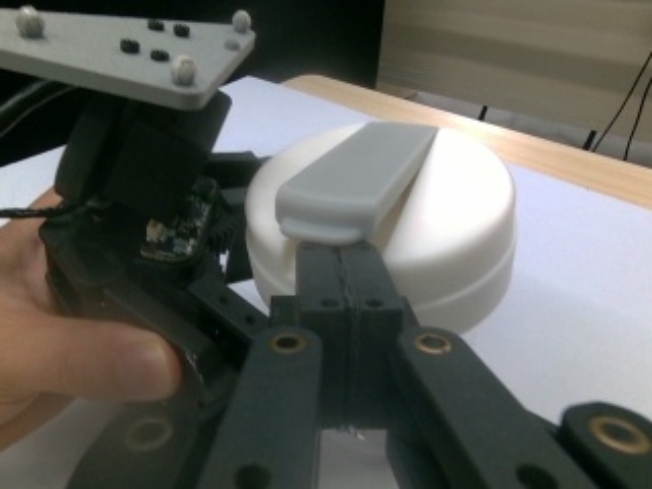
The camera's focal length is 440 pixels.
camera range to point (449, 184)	114 mm
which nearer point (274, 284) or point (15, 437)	point (274, 284)
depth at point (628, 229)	299 mm
